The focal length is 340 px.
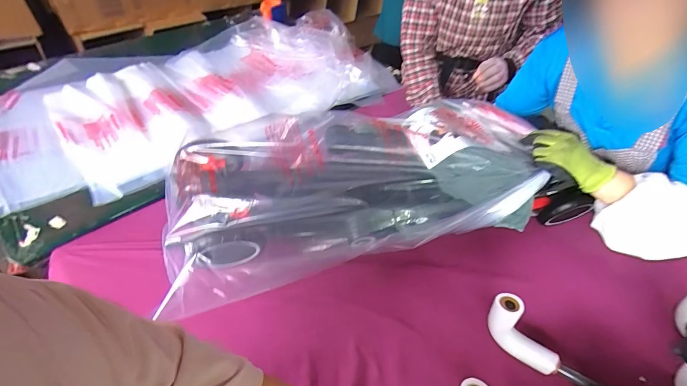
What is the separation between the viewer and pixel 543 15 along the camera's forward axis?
0.966 m

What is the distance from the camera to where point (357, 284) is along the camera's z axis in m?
0.746

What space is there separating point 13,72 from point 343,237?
115.4cm

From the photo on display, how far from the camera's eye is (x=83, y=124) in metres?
0.884

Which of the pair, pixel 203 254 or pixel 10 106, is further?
pixel 10 106

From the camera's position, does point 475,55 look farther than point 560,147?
Yes

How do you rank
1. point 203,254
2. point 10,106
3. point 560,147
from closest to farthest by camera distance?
point 203,254, point 560,147, point 10,106

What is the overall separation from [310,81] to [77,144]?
633 millimetres

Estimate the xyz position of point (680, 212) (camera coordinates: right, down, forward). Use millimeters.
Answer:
(607, 35, 610)

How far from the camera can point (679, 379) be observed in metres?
0.626

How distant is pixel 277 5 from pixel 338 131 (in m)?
0.622

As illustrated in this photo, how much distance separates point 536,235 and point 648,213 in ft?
0.914

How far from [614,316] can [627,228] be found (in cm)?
23.9

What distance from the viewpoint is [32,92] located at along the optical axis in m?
0.978

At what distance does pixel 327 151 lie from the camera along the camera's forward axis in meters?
0.660

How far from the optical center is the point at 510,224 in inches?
28.33

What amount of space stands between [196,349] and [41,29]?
1954 mm

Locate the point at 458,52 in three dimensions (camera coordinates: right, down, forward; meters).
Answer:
(0.340, -0.416, 1.002)

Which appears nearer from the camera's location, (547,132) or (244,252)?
(244,252)

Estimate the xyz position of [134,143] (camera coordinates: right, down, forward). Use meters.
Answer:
(-0.531, -0.125, 0.863)

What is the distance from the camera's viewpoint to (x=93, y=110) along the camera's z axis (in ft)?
2.973

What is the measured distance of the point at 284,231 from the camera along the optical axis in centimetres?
66.8

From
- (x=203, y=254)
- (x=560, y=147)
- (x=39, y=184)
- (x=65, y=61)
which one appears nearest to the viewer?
(x=203, y=254)
